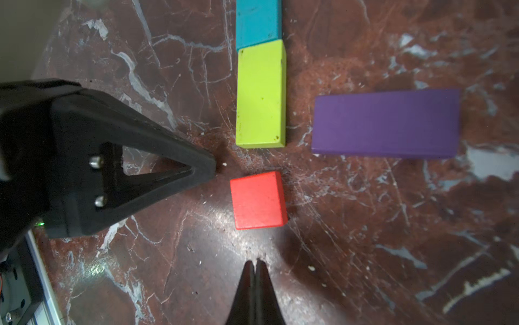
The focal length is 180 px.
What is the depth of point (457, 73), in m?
0.09
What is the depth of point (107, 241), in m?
0.18
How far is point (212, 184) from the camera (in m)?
0.14
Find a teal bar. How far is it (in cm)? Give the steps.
Location: (258, 24)
Opposite edges: (236, 25), (281, 25)
Size in the image = 281 - 236 = 45 px
Real size ≈ 3.1 cm
Distance from the camera = focal length × real size / size in the image = 180 × 3.1 / 45 = 12.4 cm
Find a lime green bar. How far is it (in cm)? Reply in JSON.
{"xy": [261, 95], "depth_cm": 11.2}
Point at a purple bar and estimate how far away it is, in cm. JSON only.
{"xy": [386, 124], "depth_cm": 8.8}
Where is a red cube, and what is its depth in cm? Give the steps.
Location: (258, 200)
Opposite edges: (232, 205), (284, 197)
Size in the image = √((284 - 232)² + (205 - 197)²) = 53 px
Real size ≈ 3.2 cm
Distance from the camera = focal length × real size / size in the image = 180 × 3.2 / 53 = 10.9 cm
